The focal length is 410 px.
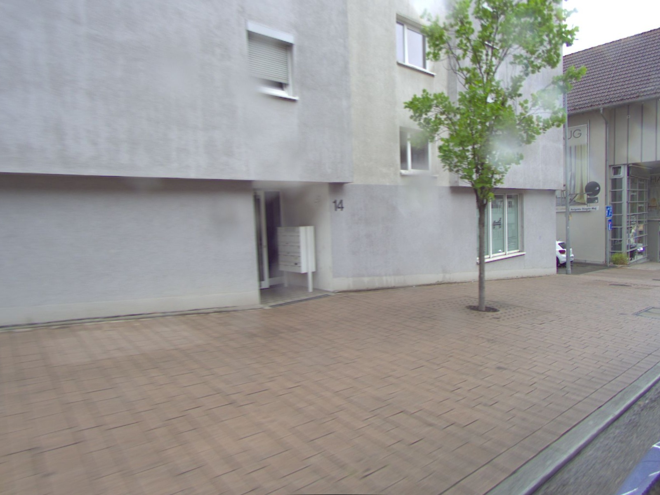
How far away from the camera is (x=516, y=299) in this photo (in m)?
9.08

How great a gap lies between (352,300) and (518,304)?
348 cm

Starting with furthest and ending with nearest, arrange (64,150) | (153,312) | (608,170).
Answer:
(608,170) → (153,312) → (64,150)

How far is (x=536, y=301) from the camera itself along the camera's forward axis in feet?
29.2

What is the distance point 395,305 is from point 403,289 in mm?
2059

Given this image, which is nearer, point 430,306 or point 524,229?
point 430,306

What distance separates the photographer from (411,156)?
11002 mm

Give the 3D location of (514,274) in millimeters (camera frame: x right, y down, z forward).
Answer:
(6605, 950, 14580)

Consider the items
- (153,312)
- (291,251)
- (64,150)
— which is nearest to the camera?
(64,150)

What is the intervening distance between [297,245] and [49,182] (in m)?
4.80

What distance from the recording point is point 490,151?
7.40 meters

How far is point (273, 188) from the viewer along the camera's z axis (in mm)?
10232

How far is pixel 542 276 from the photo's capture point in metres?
15.3

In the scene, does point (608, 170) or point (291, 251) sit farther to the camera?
point (608, 170)

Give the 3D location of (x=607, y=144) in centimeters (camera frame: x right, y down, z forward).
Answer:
(1621, -580, 2352)

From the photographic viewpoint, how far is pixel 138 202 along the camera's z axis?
652 centimetres

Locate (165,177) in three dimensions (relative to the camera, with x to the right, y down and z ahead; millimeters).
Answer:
(-2691, -1094, 6739)

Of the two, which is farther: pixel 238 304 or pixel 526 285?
pixel 526 285

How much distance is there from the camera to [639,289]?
12.2 m

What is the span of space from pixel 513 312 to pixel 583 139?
21.9 meters

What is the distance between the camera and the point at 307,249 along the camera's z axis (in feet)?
30.2

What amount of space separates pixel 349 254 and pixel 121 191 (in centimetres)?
489

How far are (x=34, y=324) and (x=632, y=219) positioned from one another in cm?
3580
